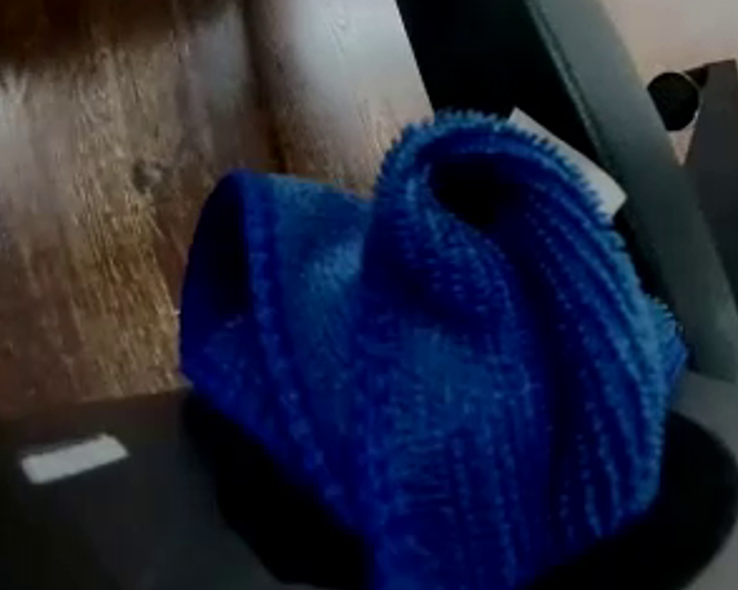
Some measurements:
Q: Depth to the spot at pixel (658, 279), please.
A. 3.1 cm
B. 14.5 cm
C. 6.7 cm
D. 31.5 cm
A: C.
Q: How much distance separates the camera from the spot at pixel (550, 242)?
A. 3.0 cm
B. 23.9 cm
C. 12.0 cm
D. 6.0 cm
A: D.
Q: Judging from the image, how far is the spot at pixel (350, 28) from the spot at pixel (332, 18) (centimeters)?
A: 1.1 cm
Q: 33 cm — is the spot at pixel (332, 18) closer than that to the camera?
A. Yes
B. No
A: A.
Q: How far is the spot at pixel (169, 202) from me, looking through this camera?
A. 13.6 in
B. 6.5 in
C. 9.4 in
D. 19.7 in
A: B.
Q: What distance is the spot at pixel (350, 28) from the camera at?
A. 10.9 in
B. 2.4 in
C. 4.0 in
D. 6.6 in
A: D.
